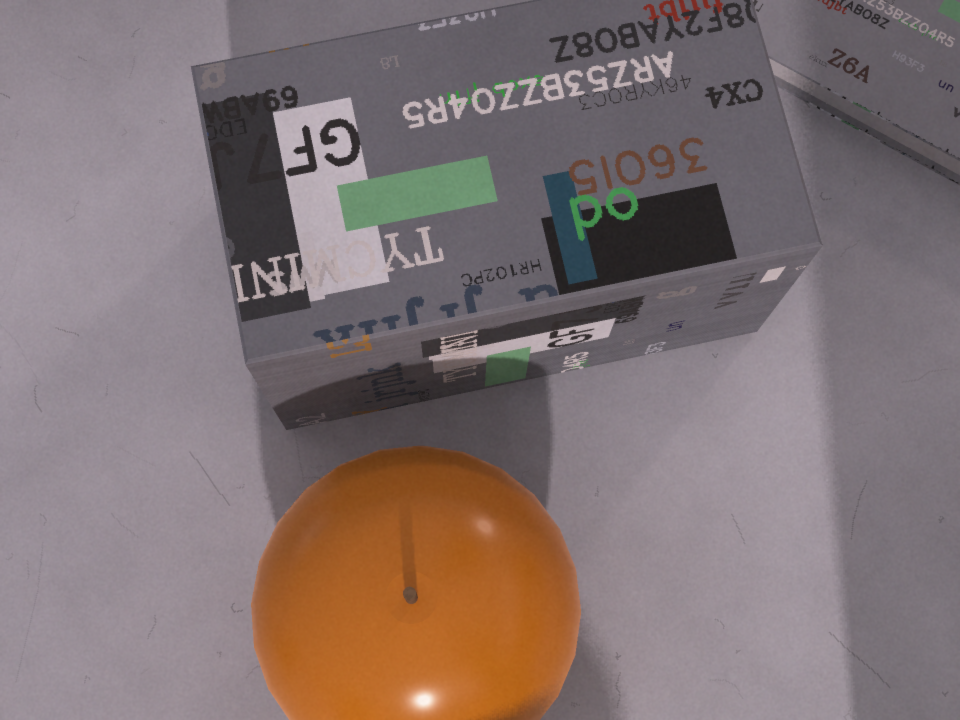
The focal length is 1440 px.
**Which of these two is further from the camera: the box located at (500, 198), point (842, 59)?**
Point (842, 59).

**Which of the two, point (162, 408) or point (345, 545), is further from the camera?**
Point (162, 408).

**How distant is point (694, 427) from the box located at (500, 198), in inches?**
Roughly 3.6 inches.

